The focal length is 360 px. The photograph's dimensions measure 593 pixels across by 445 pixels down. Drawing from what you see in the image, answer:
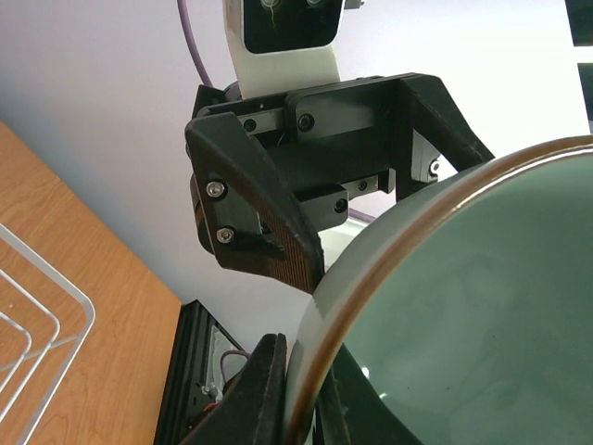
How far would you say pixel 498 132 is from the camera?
2.402 ft

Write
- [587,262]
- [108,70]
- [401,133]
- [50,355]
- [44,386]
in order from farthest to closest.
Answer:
[108,70] > [50,355] > [44,386] > [401,133] > [587,262]

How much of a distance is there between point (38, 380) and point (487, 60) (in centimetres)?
84.7

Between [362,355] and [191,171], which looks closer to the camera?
[362,355]

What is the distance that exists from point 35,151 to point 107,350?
394 millimetres

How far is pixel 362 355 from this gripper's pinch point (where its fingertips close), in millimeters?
37

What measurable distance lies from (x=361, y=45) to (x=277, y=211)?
0.612 metres

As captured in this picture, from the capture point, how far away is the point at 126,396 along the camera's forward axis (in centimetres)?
49.1

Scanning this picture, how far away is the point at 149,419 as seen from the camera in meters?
0.508

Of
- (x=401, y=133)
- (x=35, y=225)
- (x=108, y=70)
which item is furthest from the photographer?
(x=108, y=70)

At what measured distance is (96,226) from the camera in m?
0.642

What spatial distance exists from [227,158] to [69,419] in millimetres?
431

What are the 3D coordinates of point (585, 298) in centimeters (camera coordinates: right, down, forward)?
(9.3, 2.4, 11.4)

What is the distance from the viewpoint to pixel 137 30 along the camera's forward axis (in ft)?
1.975

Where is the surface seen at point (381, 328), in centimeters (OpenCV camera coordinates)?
(3.0, 3.6, 12.4)

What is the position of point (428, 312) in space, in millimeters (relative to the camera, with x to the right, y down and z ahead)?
(48, 32, 128)

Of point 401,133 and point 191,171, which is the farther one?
point 191,171

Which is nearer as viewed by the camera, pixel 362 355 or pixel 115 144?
pixel 362 355

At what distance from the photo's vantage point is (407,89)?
0.159 metres

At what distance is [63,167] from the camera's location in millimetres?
662

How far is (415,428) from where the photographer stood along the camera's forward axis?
126mm

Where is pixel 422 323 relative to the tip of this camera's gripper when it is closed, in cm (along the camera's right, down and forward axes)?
(4.5, 0.1, 3.4)

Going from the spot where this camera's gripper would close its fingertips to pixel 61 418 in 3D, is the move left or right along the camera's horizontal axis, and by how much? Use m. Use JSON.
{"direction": "left", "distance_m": 0.255}

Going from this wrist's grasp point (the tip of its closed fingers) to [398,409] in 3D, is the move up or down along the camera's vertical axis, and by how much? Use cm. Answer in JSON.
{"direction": "down", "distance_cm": 3.0}

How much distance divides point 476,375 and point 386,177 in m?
0.103

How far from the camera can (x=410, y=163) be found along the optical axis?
17.0 cm

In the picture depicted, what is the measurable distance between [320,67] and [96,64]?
59.4 centimetres
